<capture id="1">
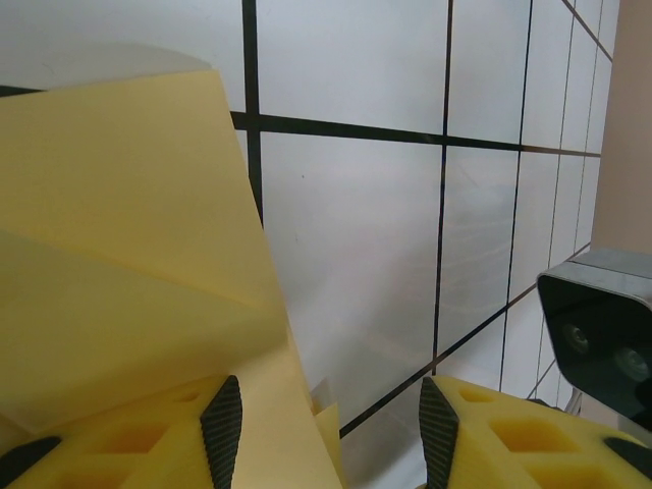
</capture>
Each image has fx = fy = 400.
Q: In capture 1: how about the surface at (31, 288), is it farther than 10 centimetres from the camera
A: No
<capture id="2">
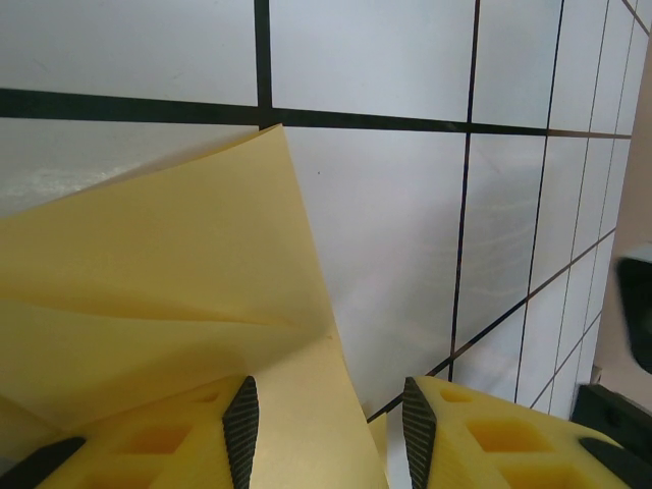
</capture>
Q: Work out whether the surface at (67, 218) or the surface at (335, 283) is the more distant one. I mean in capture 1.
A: The surface at (335, 283)
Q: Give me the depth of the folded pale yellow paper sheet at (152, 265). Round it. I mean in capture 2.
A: Approximately 8 centimetres
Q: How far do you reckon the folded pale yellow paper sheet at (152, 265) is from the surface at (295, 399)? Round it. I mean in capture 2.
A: Approximately 6 centimetres
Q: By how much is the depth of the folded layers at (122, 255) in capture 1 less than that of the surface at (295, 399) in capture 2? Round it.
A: 3 centimetres
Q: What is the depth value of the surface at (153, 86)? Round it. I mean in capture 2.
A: Approximately 7 centimetres
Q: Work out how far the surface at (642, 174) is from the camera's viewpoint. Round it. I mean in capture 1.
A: Approximately 48 centimetres
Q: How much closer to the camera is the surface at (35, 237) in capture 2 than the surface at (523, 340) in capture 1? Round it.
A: 24 centimetres
